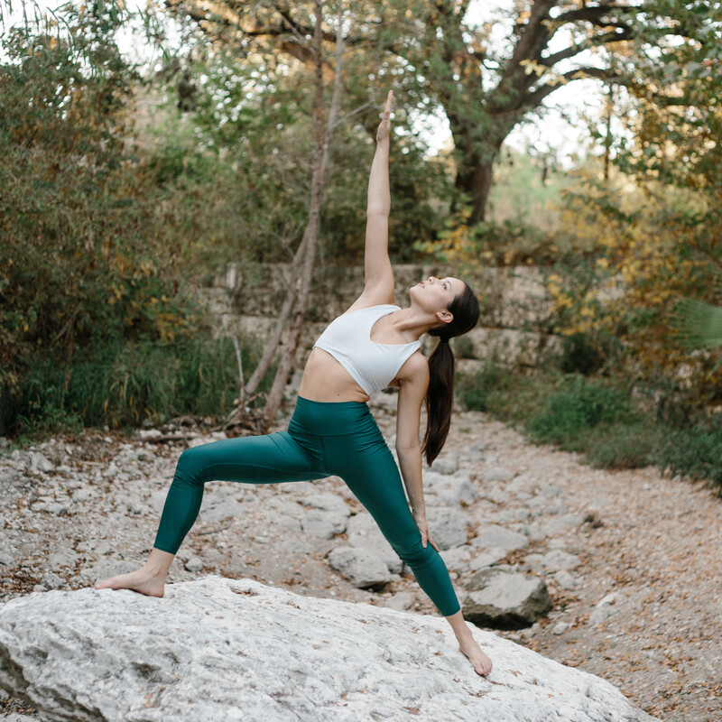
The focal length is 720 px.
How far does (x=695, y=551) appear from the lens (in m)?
4.24

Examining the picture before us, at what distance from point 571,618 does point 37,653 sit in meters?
2.80

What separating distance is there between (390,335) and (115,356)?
159 inches

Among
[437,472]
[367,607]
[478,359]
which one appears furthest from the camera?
[478,359]

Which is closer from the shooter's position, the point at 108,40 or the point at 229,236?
the point at 108,40

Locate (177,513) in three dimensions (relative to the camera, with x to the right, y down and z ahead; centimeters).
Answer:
(-63, 52, 248)

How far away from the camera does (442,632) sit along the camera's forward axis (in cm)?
292

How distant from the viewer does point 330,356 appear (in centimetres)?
254

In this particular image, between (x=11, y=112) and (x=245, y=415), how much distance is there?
9.77 ft

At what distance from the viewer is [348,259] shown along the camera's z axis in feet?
31.3

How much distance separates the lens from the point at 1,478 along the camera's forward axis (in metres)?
4.39

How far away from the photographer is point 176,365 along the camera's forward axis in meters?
6.27

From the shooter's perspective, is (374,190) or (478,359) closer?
(374,190)

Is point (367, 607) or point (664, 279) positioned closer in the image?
point (367, 607)

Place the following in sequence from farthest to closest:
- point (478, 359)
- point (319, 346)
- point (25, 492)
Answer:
point (478, 359) > point (25, 492) > point (319, 346)

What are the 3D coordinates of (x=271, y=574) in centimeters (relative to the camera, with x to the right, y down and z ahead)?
(-53, 127, 430)

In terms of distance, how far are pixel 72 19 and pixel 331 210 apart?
5052mm

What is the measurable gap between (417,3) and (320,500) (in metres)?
4.61

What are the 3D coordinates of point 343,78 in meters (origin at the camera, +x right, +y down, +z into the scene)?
(-0.19, -3.03, 7.74)

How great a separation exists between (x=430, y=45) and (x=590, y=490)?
4747 millimetres

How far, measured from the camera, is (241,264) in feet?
27.3

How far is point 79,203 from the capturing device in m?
5.00

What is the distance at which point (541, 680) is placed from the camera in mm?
2670
